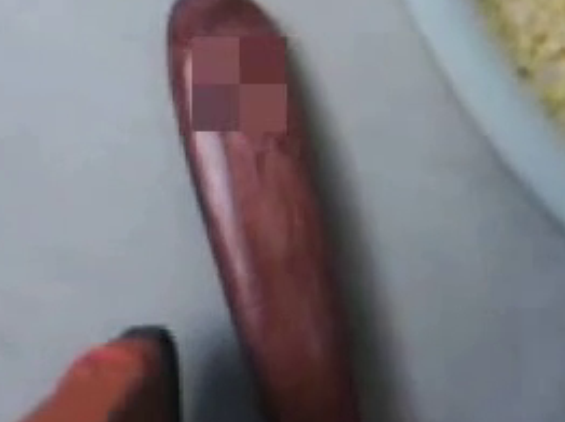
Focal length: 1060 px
Now find how far the spot at pixel (281, 272) is from the spot at pixel (9, 9). In cm, please. Roughly is fine. Tell me briefly. Just about 4 cm.
Now find how far the spot at pixel (31, 308) is from the spot at pixel (374, 222). In cm, please. Roughly is fine. Tell me briefly. Just about 4 cm.
Now find how far the spot at pixel (29, 48) is from the spot at pixel (559, 336). In cm, please. Roughly is fine. Tell me briefly. Just about 8 cm.
Estimate how far from the lens the spot at pixel (361, 283) is. In cm, please. Roughly is fine. Answer in a sentence. It's about 13 cm away.
How far back from the lens is the spot at pixel (374, 222)? In cm, please. Roughly is fine. Tell me briefly. Close to 13 cm.
Give me the depth of the spot at pixel (559, 336). In cm, please. Roughly is fine. Tell me briefly. Maybe 14 cm.
Depth estimate for the spot at pixel (29, 48), please. In cm, please. Roughly is fine. Tell me briefly. 13 cm.
Where along the depth axis is the spot at pixel (31, 308), counting from the camera? In cm, please. Roughly is fine. Tell me briefly. About 13 cm.
